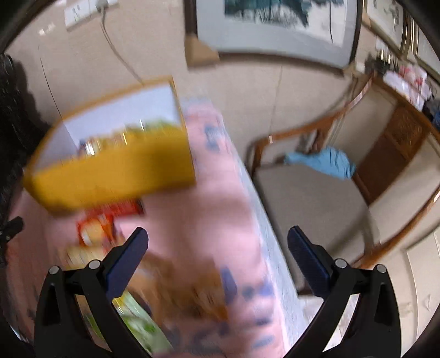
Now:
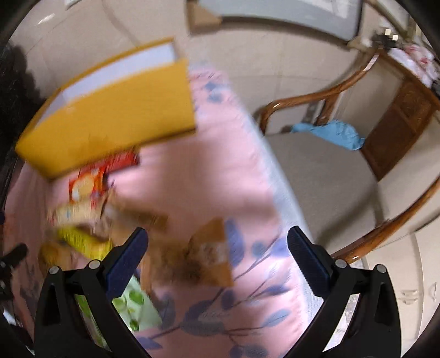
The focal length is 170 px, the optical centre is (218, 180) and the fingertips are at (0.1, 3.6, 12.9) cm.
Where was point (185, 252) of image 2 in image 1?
[188, 295]
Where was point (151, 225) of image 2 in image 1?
[159, 272]
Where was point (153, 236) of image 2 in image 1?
[161, 281]
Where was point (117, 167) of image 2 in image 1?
[123, 215]
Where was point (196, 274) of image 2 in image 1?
[198, 312]
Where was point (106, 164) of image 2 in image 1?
[113, 212]
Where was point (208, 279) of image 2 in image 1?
[207, 315]
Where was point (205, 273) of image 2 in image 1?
[205, 311]
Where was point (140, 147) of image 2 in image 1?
[143, 197]
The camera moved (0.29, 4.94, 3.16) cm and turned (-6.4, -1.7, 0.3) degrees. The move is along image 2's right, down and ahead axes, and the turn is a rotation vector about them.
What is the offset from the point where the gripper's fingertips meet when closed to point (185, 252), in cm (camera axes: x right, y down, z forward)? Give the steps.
In image 1: (188, 295)
Lens distortion: too large to triangulate
Depth by eye ≈ 15.7 cm
Right of the camera ≈ -3.3 cm
Down from the camera ≈ 7.2 cm
Offset = (right, down, depth) - fingertips = (-3.3, 7.2, 15.7) - (0.1, 3.6, 12.9) = (-3.4, 3.6, 2.8) cm
Between the fingers? no
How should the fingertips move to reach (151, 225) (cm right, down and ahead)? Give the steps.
In image 1: (159, 272)
Lens distortion: too large to triangulate
Depth by eye ≈ 16.9 cm
Right of the camera ≈ -7.1 cm
Down from the camera ≈ 4.9 cm
Offset = (right, down, depth) - fingertips = (-7.1, 4.9, 16.9) - (0.1, 3.6, 12.9) = (-7.2, 1.3, 4.0) cm
Between the fingers? no
